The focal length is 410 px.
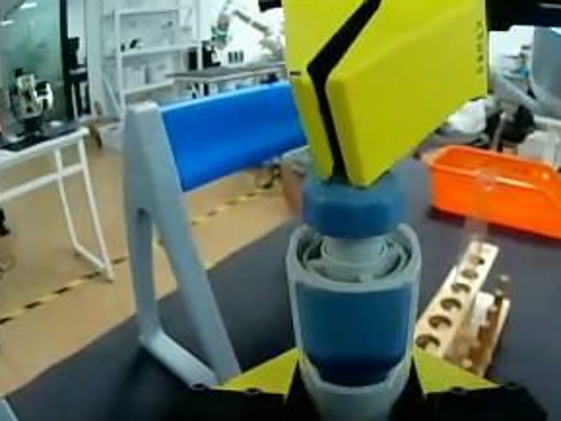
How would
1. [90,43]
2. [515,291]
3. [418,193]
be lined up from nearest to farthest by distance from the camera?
[515,291] < [418,193] < [90,43]

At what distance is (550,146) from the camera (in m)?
1.713

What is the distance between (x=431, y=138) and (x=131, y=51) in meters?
3.401

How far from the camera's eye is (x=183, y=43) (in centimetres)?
471.4

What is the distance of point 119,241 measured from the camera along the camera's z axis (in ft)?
7.467

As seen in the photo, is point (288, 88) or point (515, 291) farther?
point (515, 291)

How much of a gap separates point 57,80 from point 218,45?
129.29 inches

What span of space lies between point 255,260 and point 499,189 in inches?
16.63

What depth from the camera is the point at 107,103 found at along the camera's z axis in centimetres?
450.6

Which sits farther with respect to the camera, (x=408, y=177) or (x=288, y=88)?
(x=408, y=177)

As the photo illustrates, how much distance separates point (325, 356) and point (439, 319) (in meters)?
0.290

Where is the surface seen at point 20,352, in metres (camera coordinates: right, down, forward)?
(-1.136, 0.596, 1.433)

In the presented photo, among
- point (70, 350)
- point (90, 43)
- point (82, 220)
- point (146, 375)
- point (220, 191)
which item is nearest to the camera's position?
point (146, 375)

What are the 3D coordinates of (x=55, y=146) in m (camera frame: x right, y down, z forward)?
(-0.939, -0.248, 1.507)

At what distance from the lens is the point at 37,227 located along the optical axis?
2.489 metres

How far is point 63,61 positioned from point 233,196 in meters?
3.997

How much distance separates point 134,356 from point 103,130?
4.157 m

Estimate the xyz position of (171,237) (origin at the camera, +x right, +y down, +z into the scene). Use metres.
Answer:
(-0.081, 0.020, 0.301)

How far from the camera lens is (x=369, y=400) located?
8.9cm

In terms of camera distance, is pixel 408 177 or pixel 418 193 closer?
pixel 418 193

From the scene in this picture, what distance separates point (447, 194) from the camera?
702 millimetres

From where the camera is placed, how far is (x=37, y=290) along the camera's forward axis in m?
1.844

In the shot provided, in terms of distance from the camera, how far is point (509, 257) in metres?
0.561
